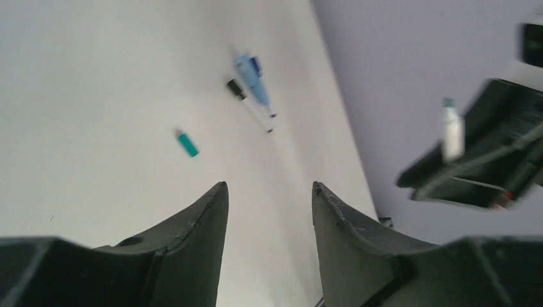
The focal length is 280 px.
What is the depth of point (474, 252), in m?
0.034
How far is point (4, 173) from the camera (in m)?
0.227
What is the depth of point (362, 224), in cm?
8.8
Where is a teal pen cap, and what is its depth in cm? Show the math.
Position in the image: (184, 139)
Opposite edges: (177, 129), (195, 155)
Span in pixels = √((195 - 177)² + (155 - 129)²) = 32 px
Physical span ≈ 4.0 cm
Distance = focal length · physical span / span in pixels = 280 · 4.0 / 32 = 35.0 cm
